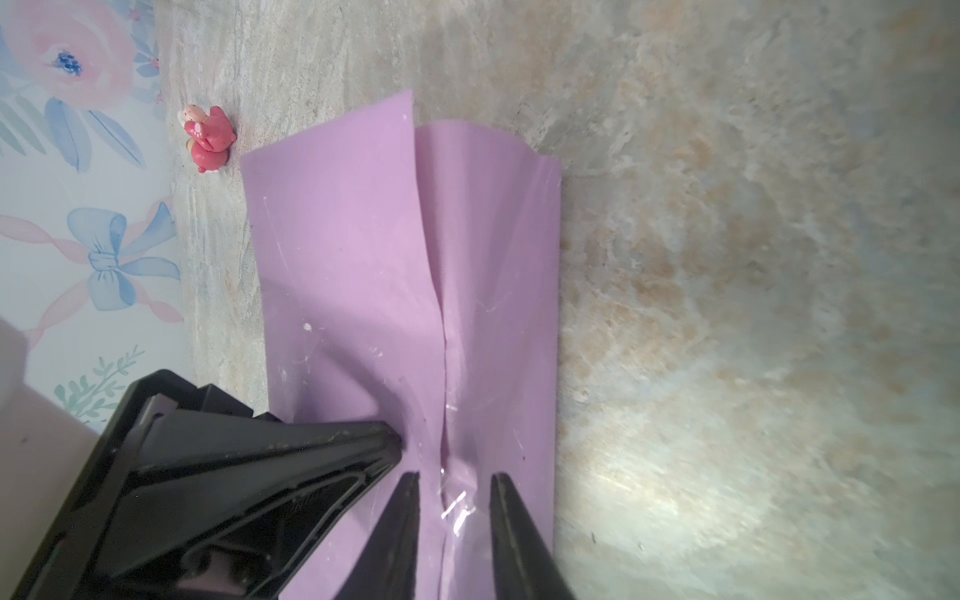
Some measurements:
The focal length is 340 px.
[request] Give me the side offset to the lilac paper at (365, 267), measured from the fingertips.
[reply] Left by 27mm
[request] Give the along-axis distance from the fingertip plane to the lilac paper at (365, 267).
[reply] Approximately 37mm
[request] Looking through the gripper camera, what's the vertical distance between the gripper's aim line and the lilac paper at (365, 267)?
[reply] Up by 48mm
